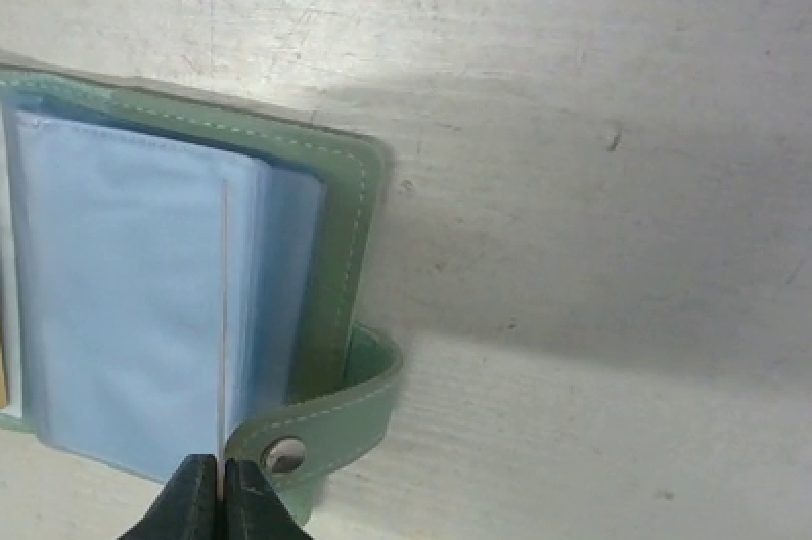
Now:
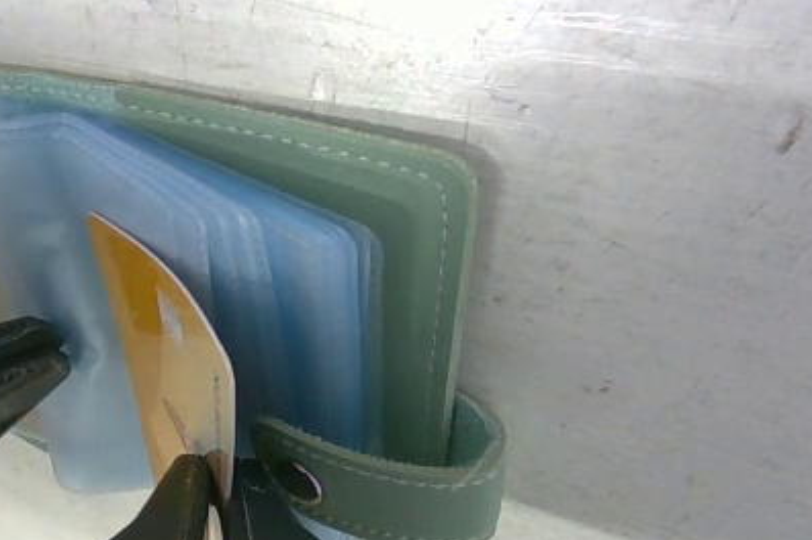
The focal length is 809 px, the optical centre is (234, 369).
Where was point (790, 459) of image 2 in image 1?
[634, 358]
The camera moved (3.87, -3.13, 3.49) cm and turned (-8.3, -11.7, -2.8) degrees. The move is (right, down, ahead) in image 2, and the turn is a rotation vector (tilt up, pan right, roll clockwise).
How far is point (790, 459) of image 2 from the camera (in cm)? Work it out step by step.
In image 1: (634, 358)
Lens distortion: small
Without the rotation = (634, 358) rotated by (8.3, 11.7, 2.8) degrees = (876, 257)
Shift in y = 257 − 459 = -202 px
Pixels from centre = 257 − 369 = -112 px
Depth = (focal length × move down − pixels from centre × move ahead) / shift = (809 × (-3.13) − (-112) × 3.49) / (-202) = (-2532.17 − (-390.88)) / (-202) = -2141.29 / (-202) = 10.6 cm
